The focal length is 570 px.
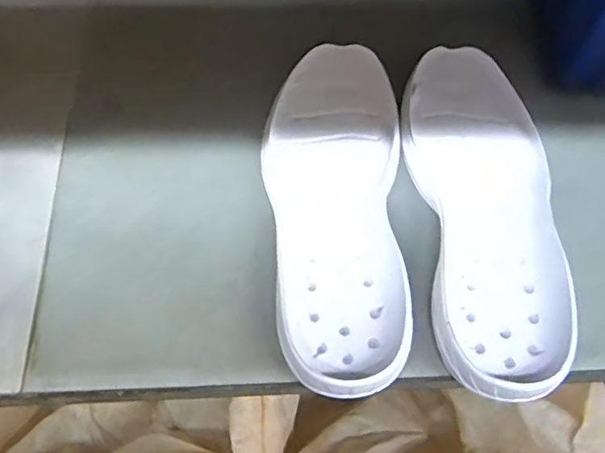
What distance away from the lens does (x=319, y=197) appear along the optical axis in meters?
0.42

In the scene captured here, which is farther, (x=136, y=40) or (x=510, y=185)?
(x=136, y=40)

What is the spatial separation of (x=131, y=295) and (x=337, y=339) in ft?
0.49

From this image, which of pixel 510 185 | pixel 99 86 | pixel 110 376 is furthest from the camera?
pixel 99 86

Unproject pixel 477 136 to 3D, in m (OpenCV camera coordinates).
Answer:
(0.136, -0.070, 0.439)

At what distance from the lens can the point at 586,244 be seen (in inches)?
16.35

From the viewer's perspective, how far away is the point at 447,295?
1.264 ft

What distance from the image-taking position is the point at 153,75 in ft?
1.58

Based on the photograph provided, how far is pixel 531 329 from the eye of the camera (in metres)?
0.37

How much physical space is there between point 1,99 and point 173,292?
0.23 meters

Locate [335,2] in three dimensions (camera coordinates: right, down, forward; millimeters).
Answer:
(30, -206, 521)

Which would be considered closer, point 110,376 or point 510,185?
point 110,376

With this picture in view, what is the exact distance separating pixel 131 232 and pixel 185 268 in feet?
0.17

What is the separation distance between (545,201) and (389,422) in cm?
60.8

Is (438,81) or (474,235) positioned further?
(438,81)

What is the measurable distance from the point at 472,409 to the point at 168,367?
0.60 metres

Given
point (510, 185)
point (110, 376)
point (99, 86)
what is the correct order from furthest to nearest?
1. point (99, 86)
2. point (510, 185)
3. point (110, 376)

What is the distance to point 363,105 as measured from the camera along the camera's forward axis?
44.9cm

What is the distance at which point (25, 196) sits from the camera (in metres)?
0.42

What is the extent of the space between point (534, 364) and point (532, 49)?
0.853 feet

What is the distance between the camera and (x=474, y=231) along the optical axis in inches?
16.04

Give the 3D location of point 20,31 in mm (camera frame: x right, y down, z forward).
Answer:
(-247, -171, 496)

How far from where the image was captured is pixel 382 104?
1.466ft
